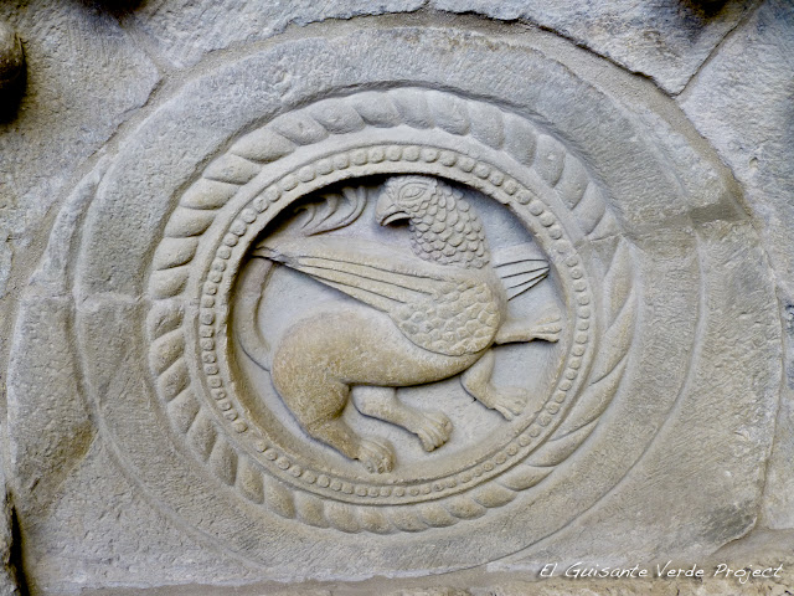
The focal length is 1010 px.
For my lab report, what is the width of the griffin carving, in inches? Use a full sentence.
Answer:
Measured across, the griffin carving comes to 10.2 inches.
Is the breadth of the carved stone panel smaller than 19 inches? Return a boolean.
Answer:
False
Measured side to side, is the circular medallion larger than 10 inches? Return a boolean.
Answer:
True
Any idea how wide the carved ring near column 352, row 157 is, in inches? Use a full sentence.
Answer:
The width of the carved ring near column 352, row 157 is 17.3 inches.
